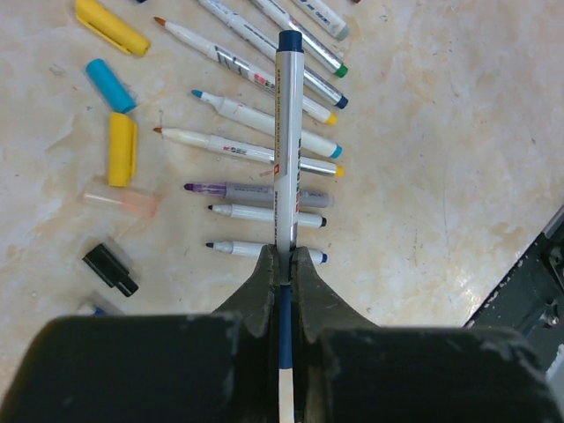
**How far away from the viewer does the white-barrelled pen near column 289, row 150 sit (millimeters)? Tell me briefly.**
The white-barrelled pen near column 289, row 150 appears at a camera distance of 133 mm.

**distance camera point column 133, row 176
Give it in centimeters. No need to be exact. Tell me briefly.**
From where the picture was taken, point column 133, row 176 is about 21 cm away.

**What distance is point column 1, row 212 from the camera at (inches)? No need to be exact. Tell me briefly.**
From the lens, point column 1, row 212 is about 7 in away.

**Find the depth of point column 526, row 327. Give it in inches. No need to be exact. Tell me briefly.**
The depth of point column 526, row 327 is 14 in.

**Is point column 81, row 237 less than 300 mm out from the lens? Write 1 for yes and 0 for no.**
1

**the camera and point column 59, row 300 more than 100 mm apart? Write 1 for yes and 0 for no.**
1

